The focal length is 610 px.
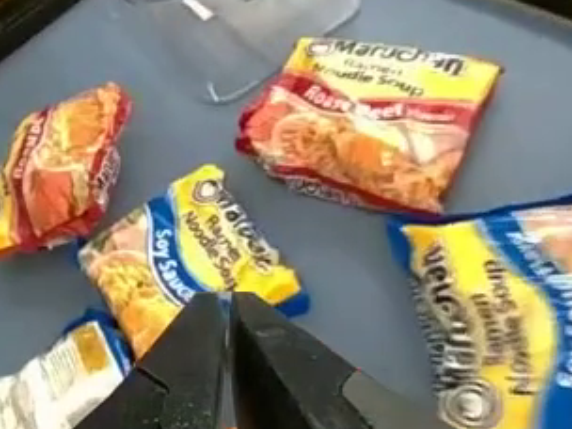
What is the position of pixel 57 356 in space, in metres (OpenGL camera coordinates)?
(-0.125, -0.078, -0.318)

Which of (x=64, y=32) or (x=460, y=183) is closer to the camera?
(x=460, y=183)

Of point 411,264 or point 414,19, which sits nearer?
point 411,264

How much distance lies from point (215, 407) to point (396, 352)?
26.1cm

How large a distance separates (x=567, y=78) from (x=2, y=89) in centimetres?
43.9

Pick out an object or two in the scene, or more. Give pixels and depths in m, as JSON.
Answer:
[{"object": "yellow-and-blue packet", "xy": [200, 253], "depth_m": 0.335}]

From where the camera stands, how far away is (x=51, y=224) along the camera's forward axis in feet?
1.180

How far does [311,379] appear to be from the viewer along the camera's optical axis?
7.4 cm

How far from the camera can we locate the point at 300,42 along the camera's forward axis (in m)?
0.408

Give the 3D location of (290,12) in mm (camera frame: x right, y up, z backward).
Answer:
(1, 139, -429)

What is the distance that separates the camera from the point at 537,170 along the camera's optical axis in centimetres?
35.7

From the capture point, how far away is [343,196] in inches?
14.40

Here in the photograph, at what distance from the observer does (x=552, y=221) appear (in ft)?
1.006

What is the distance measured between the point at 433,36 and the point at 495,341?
228 mm

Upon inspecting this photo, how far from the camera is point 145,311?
323 millimetres

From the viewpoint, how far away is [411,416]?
67 mm

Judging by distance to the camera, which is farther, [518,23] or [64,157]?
[518,23]

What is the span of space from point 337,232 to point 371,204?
2.5cm
